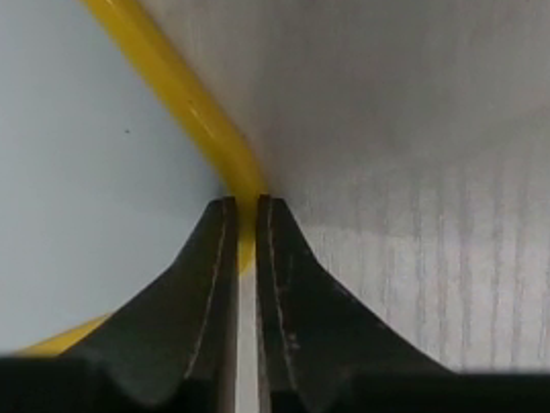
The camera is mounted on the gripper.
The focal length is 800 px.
Which would the camera see as farther away: the point at [176, 37] or the point at [548, 366]?
Answer: the point at [548, 366]
Please tell me the depth of the point at [207, 375] as seen from the camera. No need to be exact.
Answer: 75 mm
depth from camera for the point at [172, 152]
No need to be exact.
Answer: 152 mm
Measure the straight-line distance from the point at [172, 152] to the point at [277, 205]. No need to be exact.
Answer: 25 mm
